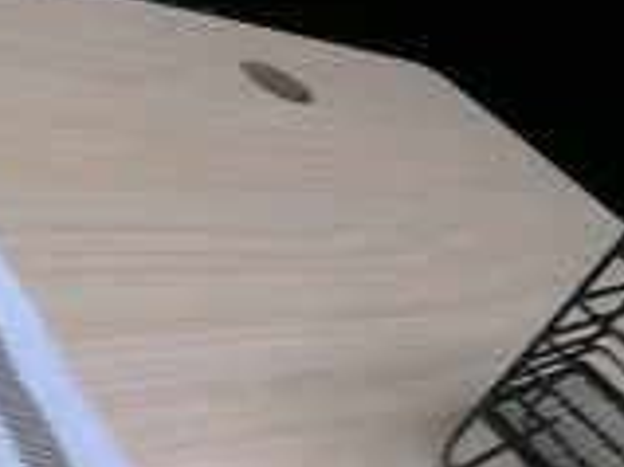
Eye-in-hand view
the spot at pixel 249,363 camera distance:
11 in
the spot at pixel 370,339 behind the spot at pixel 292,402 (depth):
2 in
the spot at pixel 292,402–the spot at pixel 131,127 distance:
6 in
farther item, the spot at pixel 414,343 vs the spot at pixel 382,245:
the spot at pixel 382,245
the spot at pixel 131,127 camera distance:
15 in
